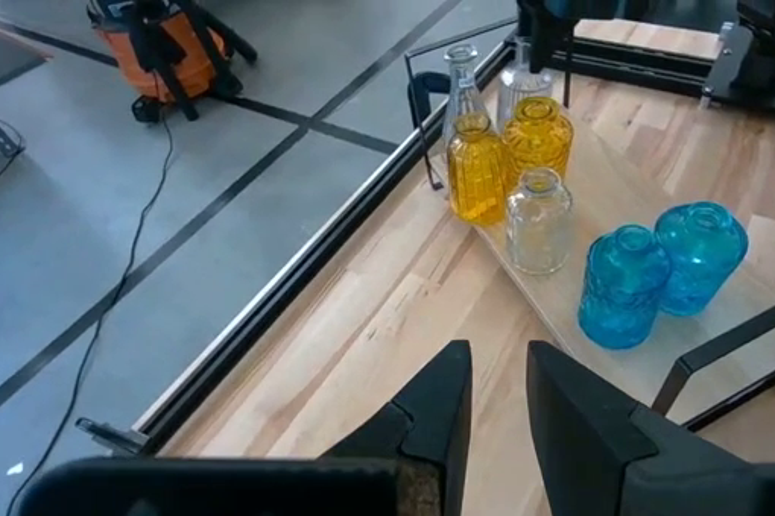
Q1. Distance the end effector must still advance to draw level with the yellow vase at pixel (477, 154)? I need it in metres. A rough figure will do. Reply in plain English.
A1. The gripper's remaining advance to be level with the yellow vase at pixel (477, 154) is 0.38 m.

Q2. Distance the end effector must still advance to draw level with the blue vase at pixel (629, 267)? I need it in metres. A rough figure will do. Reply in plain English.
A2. The gripper's remaining advance to be level with the blue vase at pixel (629, 267) is 0.24 m.

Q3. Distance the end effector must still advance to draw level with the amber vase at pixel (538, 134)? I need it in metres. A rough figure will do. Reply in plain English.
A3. The gripper's remaining advance to be level with the amber vase at pixel (538, 134) is 0.40 m.

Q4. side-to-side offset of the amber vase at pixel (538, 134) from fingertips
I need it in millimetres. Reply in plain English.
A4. The left/right displacement of the amber vase at pixel (538, 134) relative to the tool tip is 65 mm right.

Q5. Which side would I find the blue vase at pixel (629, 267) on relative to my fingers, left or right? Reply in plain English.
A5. The blue vase at pixel (629, 267) is positioned to the gripper's right.

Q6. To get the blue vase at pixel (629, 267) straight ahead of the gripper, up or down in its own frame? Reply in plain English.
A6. For pointing at the blue vase at pixel (629, 267), the required vertical shift in the end effector's frame is down.

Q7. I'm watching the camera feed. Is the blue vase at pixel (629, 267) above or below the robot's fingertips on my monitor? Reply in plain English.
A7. The blue vase at pixel (629, 267) appears above the robot's fingertips in the photo.

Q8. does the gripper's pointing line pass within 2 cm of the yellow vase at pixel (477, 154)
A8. yes

